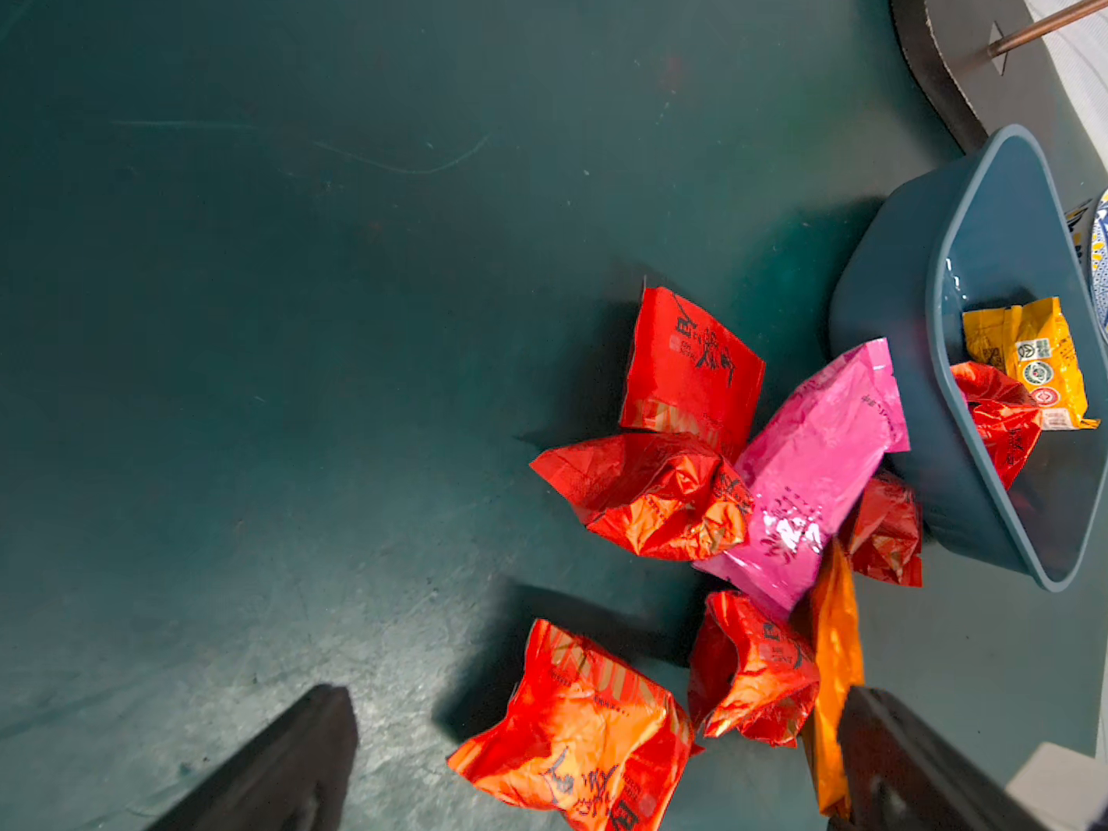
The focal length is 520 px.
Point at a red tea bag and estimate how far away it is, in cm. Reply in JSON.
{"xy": [651, 488], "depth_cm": 17.8}
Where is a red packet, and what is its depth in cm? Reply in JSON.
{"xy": [755, 677], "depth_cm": 20.3}
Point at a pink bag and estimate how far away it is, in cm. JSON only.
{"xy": [806, 465], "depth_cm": 22.6}
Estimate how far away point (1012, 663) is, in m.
0.44
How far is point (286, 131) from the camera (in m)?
0.16
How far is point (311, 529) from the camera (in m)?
0.16
